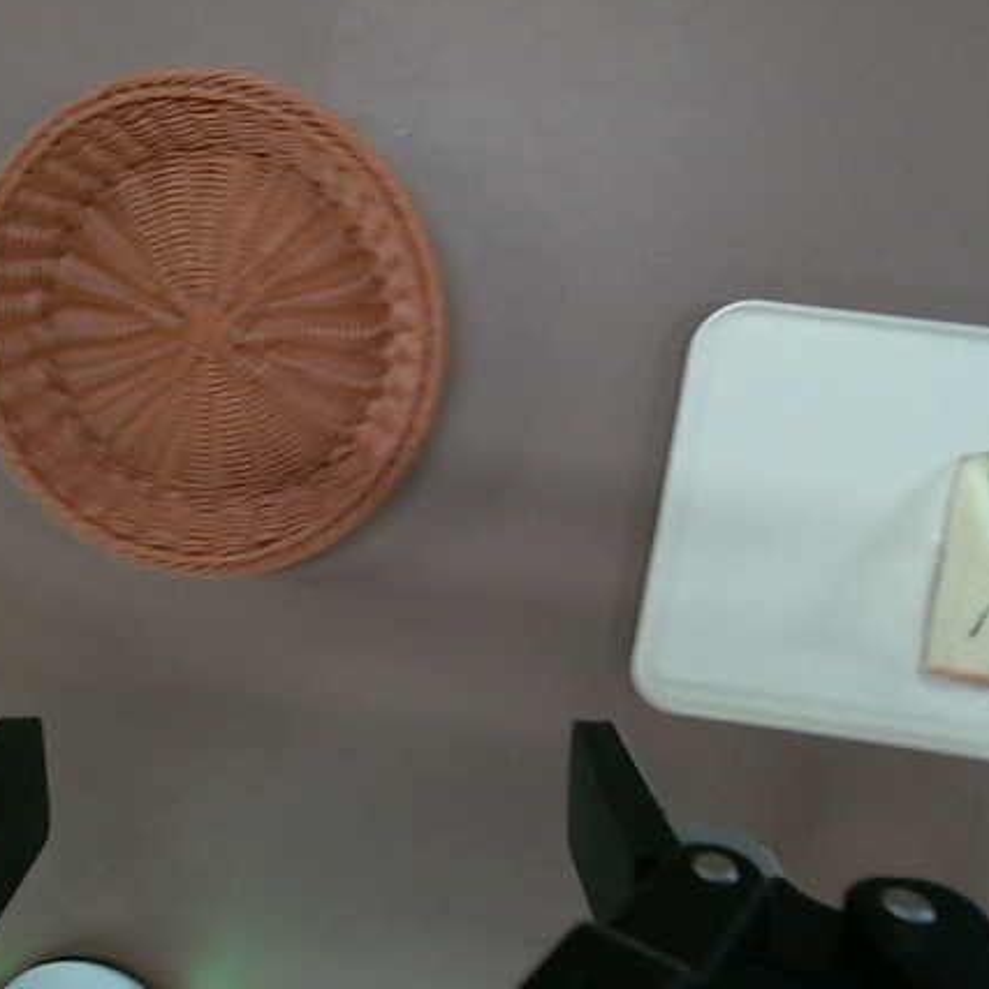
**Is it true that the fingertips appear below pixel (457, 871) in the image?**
No.

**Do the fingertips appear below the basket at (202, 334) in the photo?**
Yes.

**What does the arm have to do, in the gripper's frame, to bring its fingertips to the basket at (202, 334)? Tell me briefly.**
It's 0.097m to the left, 0.054m up and 0.413m forward.

